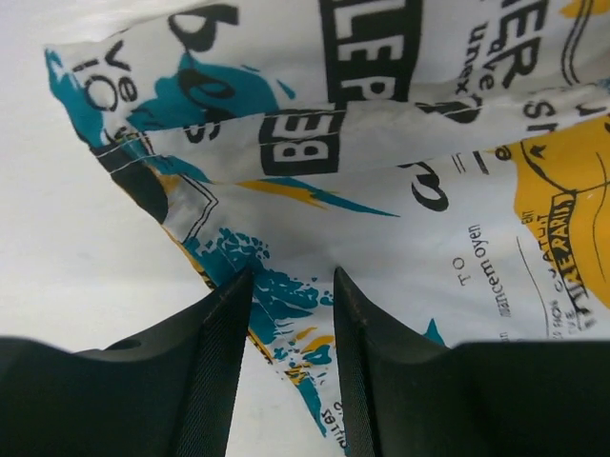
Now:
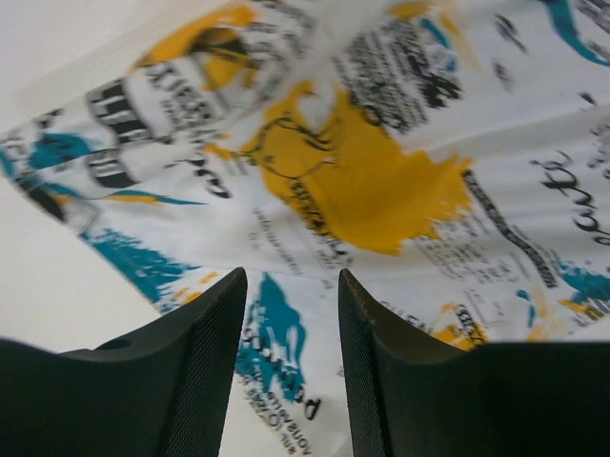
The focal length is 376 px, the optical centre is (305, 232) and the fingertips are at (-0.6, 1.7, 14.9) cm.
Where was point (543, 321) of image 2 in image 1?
out of view
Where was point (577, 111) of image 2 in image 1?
out of view
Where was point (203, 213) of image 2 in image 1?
[386, 228]
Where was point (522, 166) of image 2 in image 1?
out of view
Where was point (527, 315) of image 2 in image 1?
out of view
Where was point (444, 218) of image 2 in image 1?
out of view
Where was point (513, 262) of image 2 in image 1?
out of view
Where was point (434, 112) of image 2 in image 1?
out of view
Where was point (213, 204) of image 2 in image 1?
[408, 216]
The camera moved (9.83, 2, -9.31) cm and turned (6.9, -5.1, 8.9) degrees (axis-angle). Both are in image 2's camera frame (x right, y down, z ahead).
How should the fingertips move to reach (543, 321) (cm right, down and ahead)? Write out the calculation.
In image 1: out of view, so can't triangulate
Estimated depth: about 24.6 cm
Right of the camera: about 15.8 cm
Down from the camera: about 5.9 cm
From the fingertips = (right, down, depth) - fingertips = (15.8, 5.9, 24.6) - (-0.6, 1.7, 14.9) = (16.4, 4.2, 9.7) cm
Between the fingers? no
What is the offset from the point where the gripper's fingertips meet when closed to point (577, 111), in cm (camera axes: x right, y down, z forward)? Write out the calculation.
In image 1: out of view, so can't triangulate
Estimated depth: about 19.6 cm
Right of the camera: about 14.4 cm
Down from the camera: about -6.4 cm
From the fingertips = (right, down, depth) - fingertips = (14.4, -6.4, 19.6) - (-0.6, 1.7, 14.9) = (15.0, -8.1, 4.7) cm
Between the fingers? no
